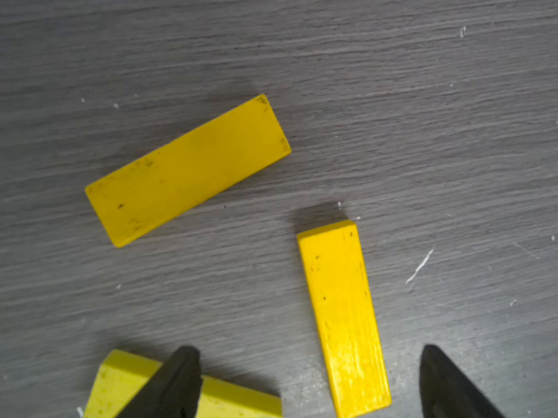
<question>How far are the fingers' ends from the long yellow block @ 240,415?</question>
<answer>About 3.4 inches</answer>
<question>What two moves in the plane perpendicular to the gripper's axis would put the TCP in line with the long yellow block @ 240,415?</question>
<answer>Left: 1.1 inches; down: 2.9 inches</answer>
